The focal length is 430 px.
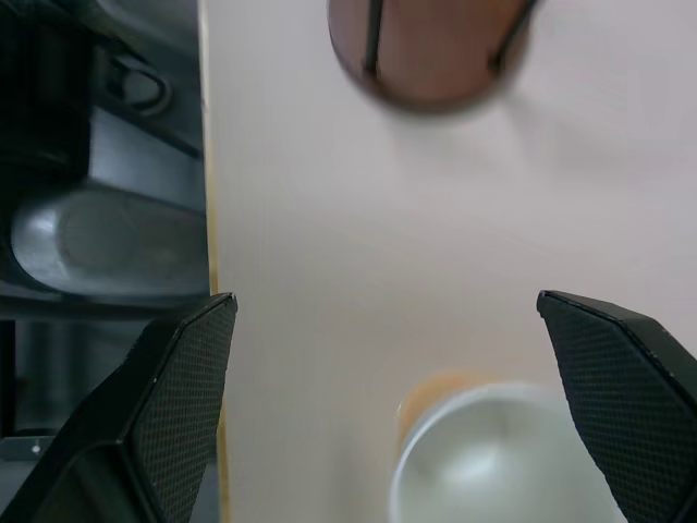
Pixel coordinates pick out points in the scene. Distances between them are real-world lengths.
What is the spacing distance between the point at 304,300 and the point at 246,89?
0.381 feet

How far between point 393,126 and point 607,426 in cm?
18.0

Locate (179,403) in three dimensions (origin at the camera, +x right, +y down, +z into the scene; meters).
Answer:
(-0.027, 0.023, 0.069)

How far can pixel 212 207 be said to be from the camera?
22.5cm

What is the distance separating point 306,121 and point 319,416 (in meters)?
0.15

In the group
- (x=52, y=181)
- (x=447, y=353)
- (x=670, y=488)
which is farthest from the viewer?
(x=52, y=181)

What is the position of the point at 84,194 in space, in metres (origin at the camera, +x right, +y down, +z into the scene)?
(-0.205, -0.053, 0.335)

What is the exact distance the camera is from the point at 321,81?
22.7 centimetres

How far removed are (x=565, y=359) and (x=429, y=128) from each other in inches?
6.34

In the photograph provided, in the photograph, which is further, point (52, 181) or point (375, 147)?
point (52, 181)

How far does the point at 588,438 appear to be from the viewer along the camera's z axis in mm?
84

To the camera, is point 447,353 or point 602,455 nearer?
point 602,455

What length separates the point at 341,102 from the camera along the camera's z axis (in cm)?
22.6

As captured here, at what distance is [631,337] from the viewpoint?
0.07 metres

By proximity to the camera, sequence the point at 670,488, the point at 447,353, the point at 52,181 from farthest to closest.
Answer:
the point at 52,181, the point at 447,353, the point at 670,488

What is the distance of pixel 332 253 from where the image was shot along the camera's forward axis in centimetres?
22.4

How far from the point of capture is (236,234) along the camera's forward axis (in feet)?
0.74

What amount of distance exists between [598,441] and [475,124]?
181 mm

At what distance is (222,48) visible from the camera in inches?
8.98

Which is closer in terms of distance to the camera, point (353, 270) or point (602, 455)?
point (602, 455)

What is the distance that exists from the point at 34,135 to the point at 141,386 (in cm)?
32.9

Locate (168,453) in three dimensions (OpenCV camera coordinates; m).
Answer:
(-0.027, 0.029, 0.065)

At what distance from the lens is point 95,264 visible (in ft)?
1.08
